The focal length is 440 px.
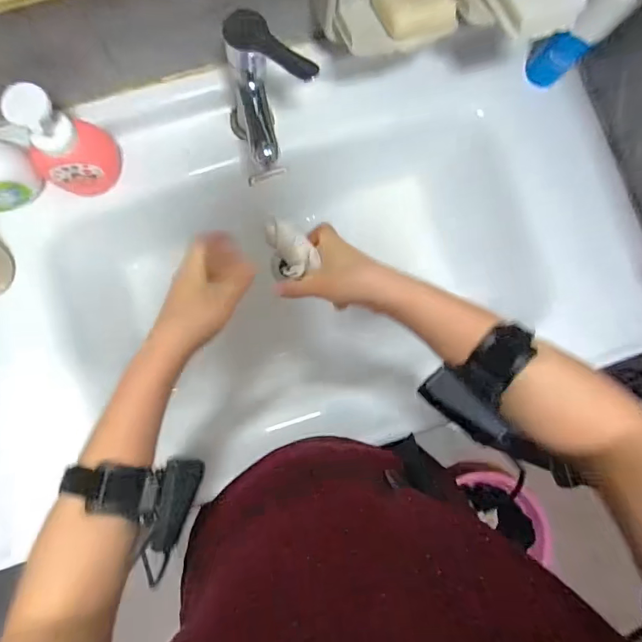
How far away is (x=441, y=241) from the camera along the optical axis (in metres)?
0.731

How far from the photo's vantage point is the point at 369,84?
1.953 feet

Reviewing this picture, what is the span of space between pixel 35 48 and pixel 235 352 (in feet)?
1.418

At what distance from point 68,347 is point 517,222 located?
0.656 metres

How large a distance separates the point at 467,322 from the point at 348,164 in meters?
0.393

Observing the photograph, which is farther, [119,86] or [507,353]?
[119,86]

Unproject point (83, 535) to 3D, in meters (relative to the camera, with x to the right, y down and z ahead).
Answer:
(-0.167, 0.150, 0.297)

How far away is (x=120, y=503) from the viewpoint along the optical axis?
319mm

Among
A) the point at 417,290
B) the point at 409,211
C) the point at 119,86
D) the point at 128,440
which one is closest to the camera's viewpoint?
the point at 128,440

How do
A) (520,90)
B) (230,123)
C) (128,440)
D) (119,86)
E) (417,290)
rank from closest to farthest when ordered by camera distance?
(128,440) → (417,290) → (119,86) → (230,123) → (520,90)

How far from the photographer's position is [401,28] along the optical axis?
1.412ft

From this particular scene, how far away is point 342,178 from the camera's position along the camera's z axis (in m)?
0.686

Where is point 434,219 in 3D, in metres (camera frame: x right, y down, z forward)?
(0.181, -0.164, 0.721)

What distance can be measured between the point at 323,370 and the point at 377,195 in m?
0.295

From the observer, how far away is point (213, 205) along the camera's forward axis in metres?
0.603

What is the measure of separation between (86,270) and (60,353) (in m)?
0.116

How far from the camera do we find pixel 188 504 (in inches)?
14.00

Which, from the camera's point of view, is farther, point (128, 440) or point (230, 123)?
point (230, 123)

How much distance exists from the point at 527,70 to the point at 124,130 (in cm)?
54.4

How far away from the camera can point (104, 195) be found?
1.799ft

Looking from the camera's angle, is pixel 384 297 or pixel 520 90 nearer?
pixel 384 297

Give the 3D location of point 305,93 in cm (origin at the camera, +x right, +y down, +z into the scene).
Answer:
(-2.3, -30.5, 57.9)

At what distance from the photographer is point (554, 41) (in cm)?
56.4
